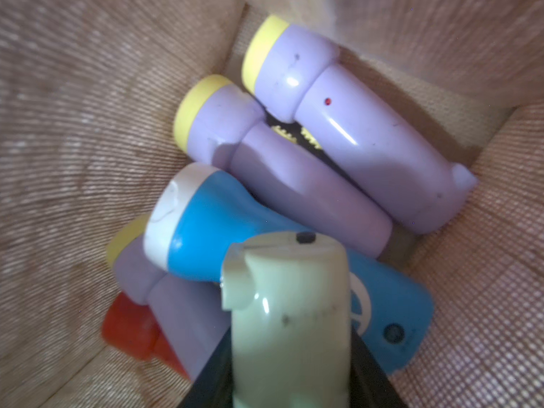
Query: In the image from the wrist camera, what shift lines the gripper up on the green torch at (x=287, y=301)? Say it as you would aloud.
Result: Left one millimetre and up thirty-four millimetres.
